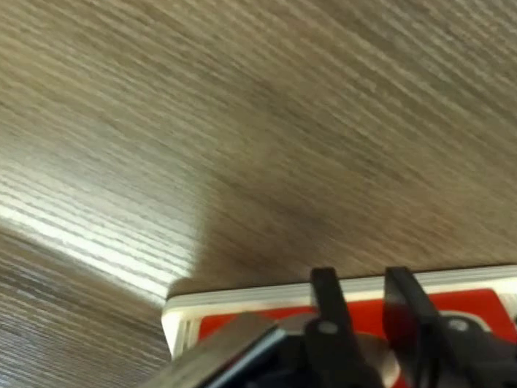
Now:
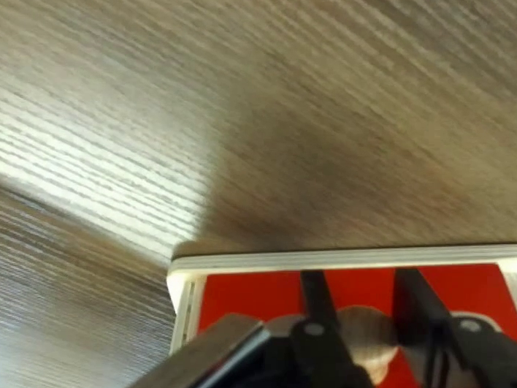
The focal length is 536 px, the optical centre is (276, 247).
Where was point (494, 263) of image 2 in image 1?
[493, 287]
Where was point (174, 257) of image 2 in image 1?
[169, 296]
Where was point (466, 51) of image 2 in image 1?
[445, 70]
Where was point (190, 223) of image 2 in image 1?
[185, 259]
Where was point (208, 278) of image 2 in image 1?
[203, 316]
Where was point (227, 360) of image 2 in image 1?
on the gripper
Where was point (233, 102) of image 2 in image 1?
[223, 131]
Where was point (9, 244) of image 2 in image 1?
[0, 290]
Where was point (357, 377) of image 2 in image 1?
on the gripper
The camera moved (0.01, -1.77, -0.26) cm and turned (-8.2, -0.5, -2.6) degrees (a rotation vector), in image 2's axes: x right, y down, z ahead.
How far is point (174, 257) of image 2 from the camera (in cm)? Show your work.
Match in image 1: (169, 296)
Lens distortion: small
Corrected for the turn = (169, 296) rotated by (8.2, 0.5, 2.6) degrees = (174, 214)
Shift in y = 214 - 257 = -43 px
Pixels from centre = 214 - 247 = -33 px
Depth = (focal length × move down - pixels from centre × move ahead) / shift = (536 × (-1.77) - (-33) × (-0.26)) / (-43) = (-948.72 - 8.58) / (-43) = -957.3 / (-43) = 22.3 cm
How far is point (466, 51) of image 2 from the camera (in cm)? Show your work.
Match in image 1: (445, 70)
Lens distortion: small
Corrected for the turn = (445, 70) rotated by (8.2, 0.5, 2.6) degrees = (471, -12)
Shift in y = -12 - 51 = -63 px
Pixels from centre = -12 - 247 = -259 px
Depth = (focal length × move down - pixels from centre × move ahead) / shift = (536 × (-1.77) - (-259) × (-0.26)) / (-63) = (-948.72 - 67.34) / (-63) = -1016.06 / (-63) = 16.1 cm
